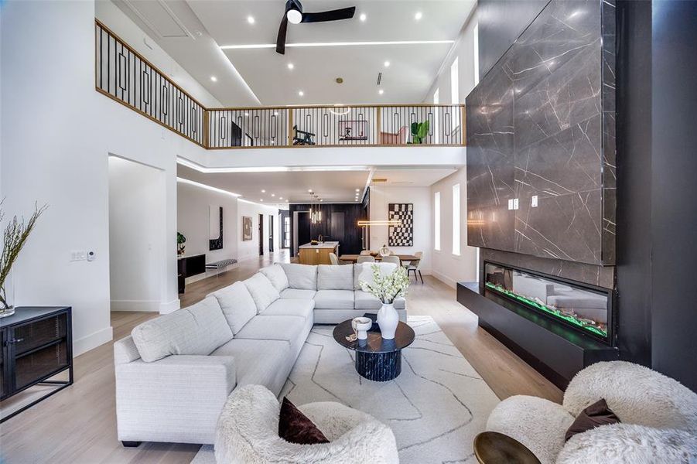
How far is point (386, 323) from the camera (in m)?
2.574
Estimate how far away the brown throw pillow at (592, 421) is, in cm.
117.5
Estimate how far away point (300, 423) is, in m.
0.958
